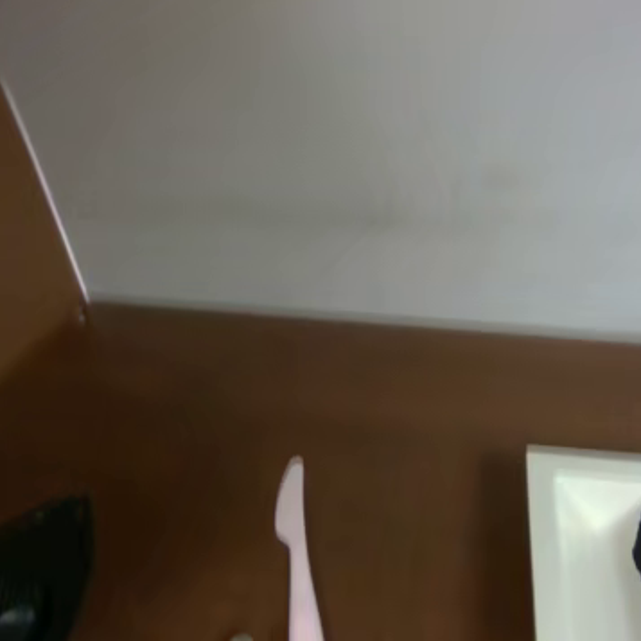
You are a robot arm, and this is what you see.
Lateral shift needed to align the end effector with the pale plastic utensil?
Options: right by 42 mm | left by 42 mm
left by 42 mm
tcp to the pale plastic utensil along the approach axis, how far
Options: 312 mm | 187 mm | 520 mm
187 mm
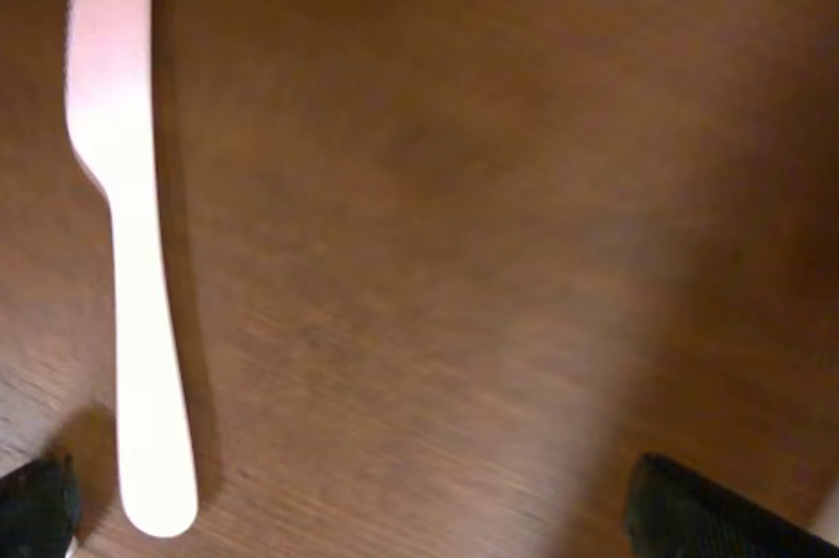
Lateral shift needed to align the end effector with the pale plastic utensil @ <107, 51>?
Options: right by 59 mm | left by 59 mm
left by 59 mm
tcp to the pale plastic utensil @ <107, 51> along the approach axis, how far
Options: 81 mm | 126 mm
81 mm
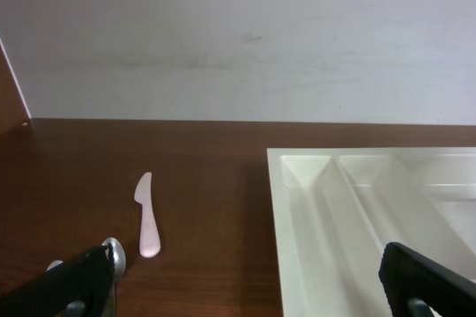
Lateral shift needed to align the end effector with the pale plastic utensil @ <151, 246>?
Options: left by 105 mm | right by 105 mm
left by 105 mm
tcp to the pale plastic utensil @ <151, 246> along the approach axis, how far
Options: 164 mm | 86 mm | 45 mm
164 mm
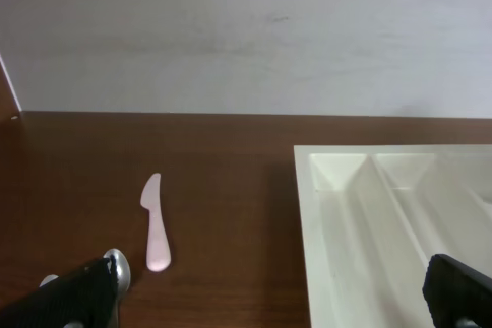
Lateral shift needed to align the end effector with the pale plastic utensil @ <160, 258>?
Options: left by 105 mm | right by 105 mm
left by 105 mm
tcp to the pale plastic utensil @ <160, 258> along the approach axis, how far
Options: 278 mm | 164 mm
164 mm
